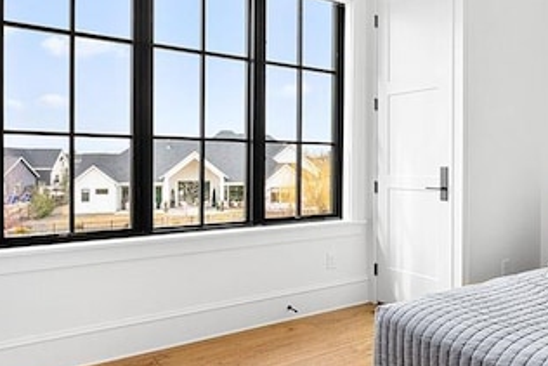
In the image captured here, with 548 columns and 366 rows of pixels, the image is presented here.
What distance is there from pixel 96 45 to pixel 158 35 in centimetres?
34

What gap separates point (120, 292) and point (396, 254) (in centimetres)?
177

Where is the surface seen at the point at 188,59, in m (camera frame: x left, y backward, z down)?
(0.49, -3.33, -0.74)

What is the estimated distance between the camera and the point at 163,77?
3261mm

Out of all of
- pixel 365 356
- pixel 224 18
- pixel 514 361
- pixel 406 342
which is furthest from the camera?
pixel 224 18

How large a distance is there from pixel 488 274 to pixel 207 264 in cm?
175

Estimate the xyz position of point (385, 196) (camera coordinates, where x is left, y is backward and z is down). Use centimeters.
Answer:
(-82, -375, 10)

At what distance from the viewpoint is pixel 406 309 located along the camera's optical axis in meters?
2.12

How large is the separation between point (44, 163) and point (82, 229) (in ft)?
1.28

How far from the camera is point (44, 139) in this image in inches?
118

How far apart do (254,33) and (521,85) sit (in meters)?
1.80

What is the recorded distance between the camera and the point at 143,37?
10.4ft

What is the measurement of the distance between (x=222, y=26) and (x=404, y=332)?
89.0 inches

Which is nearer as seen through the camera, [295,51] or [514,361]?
[514,361]

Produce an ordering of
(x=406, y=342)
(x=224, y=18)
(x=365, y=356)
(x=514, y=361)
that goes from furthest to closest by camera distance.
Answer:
(x=224, y=18)
(x=365, y=356)
(x=406, y=342)
(x=514, y=361)

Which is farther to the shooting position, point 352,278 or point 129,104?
point 352,278

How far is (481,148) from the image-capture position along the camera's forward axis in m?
3.13

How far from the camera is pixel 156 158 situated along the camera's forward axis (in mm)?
3255

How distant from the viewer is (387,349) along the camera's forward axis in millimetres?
2135

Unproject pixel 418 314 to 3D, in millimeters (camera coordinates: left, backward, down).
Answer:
(-581, -2053, 527)

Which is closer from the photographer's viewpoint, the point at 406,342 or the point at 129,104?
the point at 406,342

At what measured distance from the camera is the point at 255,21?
3.53 meters

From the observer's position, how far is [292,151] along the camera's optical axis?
3721mm
